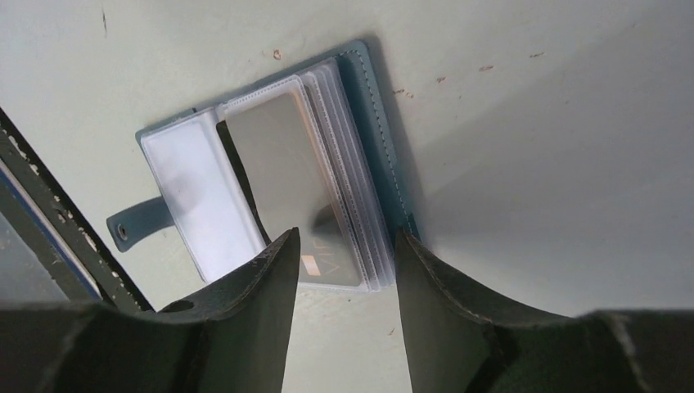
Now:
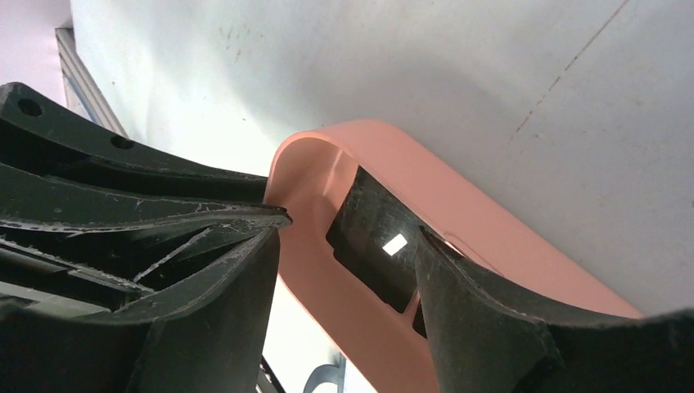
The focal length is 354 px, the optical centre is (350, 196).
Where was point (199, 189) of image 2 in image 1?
moved
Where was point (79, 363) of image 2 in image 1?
on the gripper
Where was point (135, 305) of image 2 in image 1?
on the gripper
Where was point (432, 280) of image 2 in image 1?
on the gripper
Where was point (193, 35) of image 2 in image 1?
out of view
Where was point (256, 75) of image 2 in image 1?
out of view
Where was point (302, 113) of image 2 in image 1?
out of view
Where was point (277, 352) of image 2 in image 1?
[35, 115]
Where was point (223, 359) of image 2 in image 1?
on the gripper
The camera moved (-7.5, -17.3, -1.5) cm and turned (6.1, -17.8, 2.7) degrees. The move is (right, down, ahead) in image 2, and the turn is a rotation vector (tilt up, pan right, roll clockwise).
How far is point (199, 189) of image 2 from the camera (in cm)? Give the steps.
Match in image 1: it moved, so can't triangulate
Estimated depth ≈ 17.2 cm
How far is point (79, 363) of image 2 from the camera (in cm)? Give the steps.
Match in image 1: it moves with the camera, so can't triangulate
Estimated depth ≈ 4.4 cm
